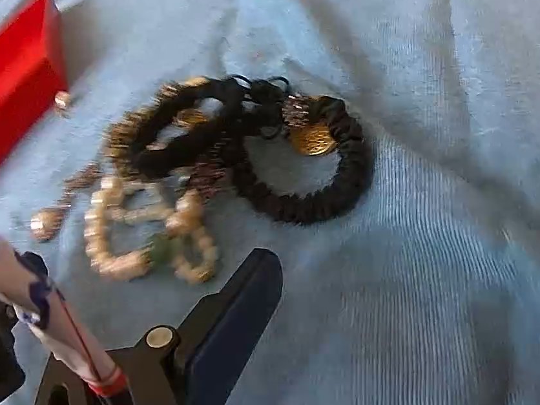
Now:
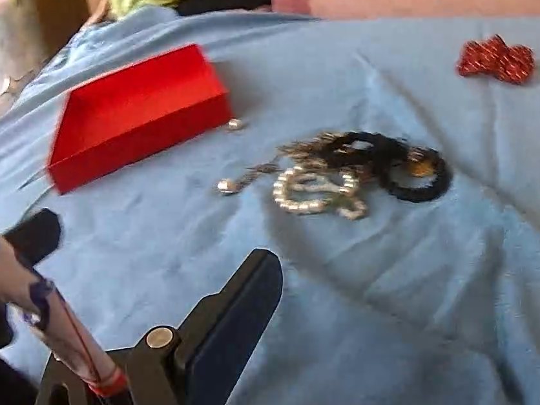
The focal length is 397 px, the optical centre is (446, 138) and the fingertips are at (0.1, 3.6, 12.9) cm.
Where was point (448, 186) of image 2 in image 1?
[371, 180]
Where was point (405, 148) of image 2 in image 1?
[279, 98]
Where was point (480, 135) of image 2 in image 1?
[425, 41]
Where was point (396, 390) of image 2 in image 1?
out of view
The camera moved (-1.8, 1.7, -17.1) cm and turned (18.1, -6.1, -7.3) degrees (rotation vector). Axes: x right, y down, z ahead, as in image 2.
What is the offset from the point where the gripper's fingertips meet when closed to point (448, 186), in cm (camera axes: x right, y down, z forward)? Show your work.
Match in image 1: (371, 180)
Lens distortion: small
Corrected for the turn = (371, 180) rotated by (-18.1, 6.1, 7.3) degrees = (396, 306)
Parallax in y = 306 - 186 = 120 px
Pixels from centre = 306 - 138 = 168 px
Depth = (focal length * move down - pixels from centre * move ahead) / parallax = (397 * 1.7 - 168 * (-17.1)) / 120 = (674.9 - (-2872.8)) / 120 = 3547.7 / 120 = 29.6 cm
Right of the camera = (x - centre x) * depth / focal length = (448 - 446) * 29.6 / 397 = 0.1 cm
Down from the camera = (y - centre y) * depth / focal length = (186 - 138) * 29.6 / 397 = 3.6 cm
Offset = (right, down, depth) - fingertips = (0.1, 3.6, 29.6) - (0.1, 3.6, 12.9) = (0.0, 0.0, 16.7) cm
Between the fingers? no
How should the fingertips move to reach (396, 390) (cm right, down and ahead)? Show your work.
Match in image 1: out of view, so can't triangulate
Depth: about 16.6 cm
Right of the camera: about -2.4 cm
Down from the camera: about 12.4 cm
Offset = (right, down, depth) - fingertips = (-2.4, 12.4, 16.6) - (0.1, 3.6, 12.9) = (-2.5, 8.8, 3.7) cm
Between the fingers? no
